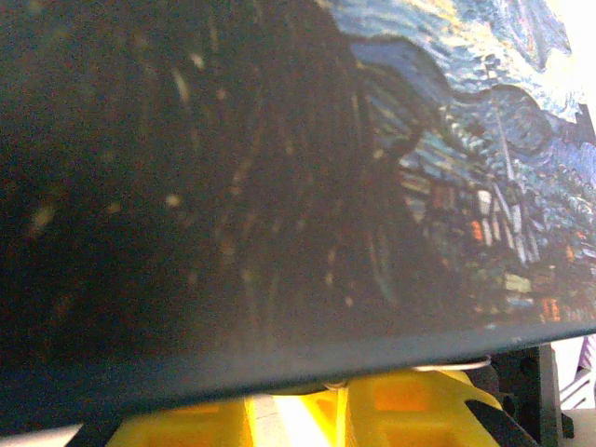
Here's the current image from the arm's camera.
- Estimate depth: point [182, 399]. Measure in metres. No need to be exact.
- ~0.05 m.
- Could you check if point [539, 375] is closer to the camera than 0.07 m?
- No.
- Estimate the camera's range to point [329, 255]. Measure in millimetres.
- ~62 mm.
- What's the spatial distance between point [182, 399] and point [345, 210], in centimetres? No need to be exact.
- ~4 cm.
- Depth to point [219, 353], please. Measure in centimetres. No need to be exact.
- ~5 cm.
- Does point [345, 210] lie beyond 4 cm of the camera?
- Yes.
